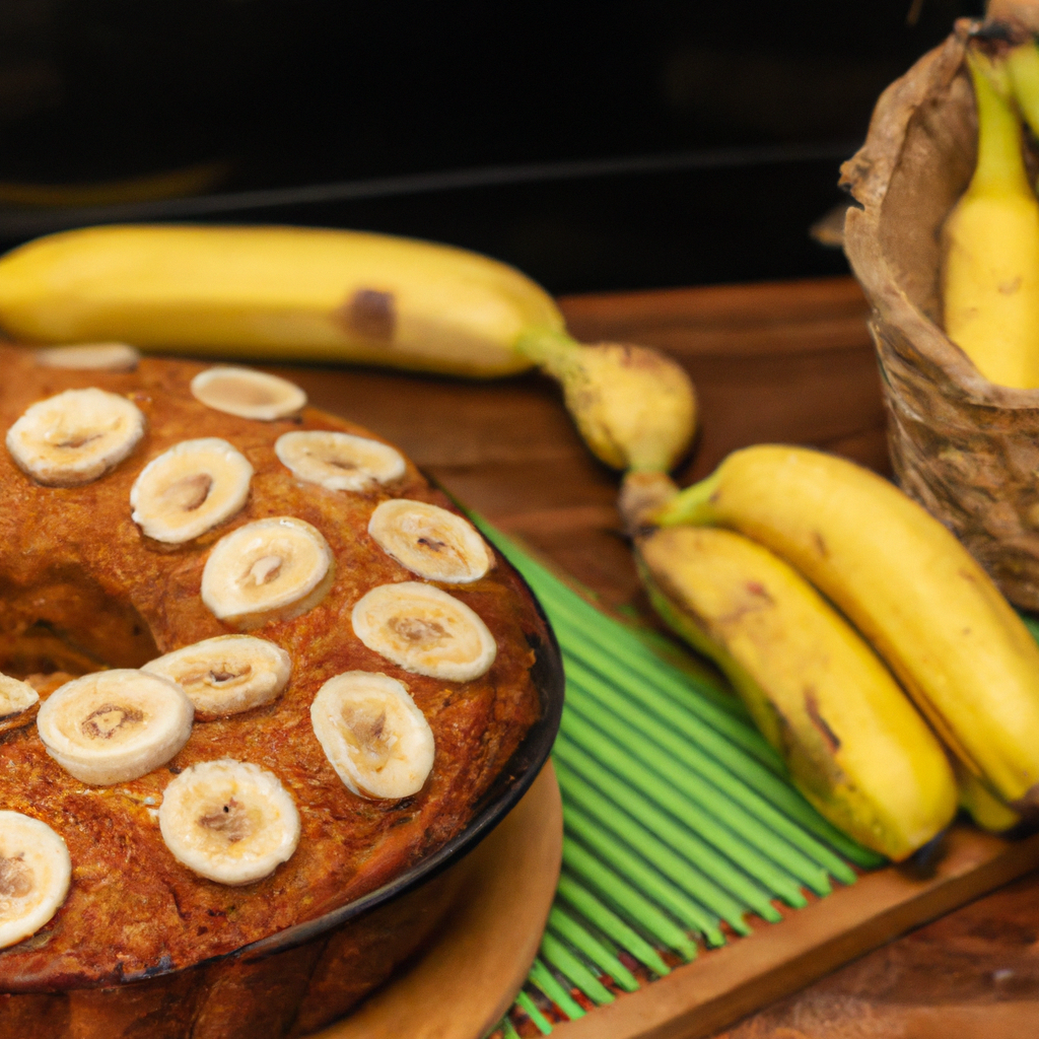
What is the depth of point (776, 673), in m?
0.820
